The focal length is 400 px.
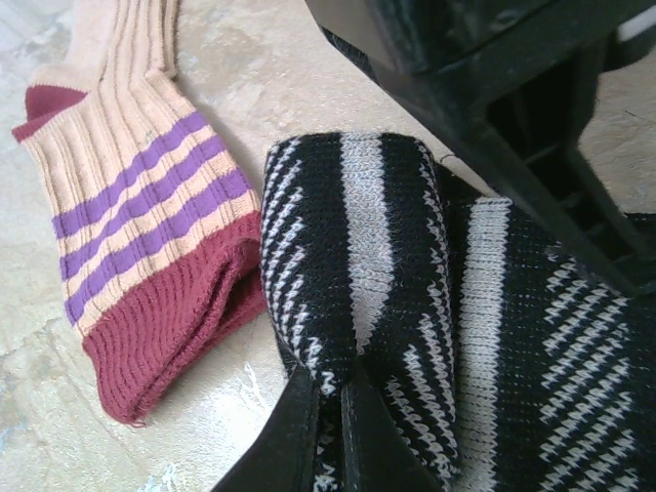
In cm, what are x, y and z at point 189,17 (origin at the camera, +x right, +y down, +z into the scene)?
(-8.0, -13.2, 23.4)

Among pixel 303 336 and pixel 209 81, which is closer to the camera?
pixel 303 336

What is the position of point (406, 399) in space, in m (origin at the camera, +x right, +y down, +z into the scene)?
(0.017, 0.032, 0.082)

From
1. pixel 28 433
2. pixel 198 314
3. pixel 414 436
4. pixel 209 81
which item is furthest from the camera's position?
pixel 209 81

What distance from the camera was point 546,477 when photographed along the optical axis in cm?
8.7

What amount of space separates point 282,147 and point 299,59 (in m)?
0.103

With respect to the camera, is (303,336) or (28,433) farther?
(28,433)

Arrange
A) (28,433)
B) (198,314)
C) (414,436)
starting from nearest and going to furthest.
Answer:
1. (414,436)
2. (198,314)
3. (28,433)

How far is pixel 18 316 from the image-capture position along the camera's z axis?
0.610 feet

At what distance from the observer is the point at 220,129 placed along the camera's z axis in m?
0.185

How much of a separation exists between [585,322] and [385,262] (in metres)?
0.050

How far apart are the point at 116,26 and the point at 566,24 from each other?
0.279 metres

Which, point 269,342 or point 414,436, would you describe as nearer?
point 414,436

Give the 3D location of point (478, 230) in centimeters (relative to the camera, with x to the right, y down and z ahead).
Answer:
(4.1, -0.4, 10.8)

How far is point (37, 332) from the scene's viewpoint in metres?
0.177

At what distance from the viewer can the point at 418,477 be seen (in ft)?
0.169

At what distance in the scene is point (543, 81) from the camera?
52mm

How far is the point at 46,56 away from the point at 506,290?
337 millimetres

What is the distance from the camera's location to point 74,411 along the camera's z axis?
0.501 ft

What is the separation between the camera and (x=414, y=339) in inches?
3.38

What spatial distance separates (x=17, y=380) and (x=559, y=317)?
0.205m

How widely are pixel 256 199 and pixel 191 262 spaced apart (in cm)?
3.3

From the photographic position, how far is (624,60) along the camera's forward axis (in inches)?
3.09
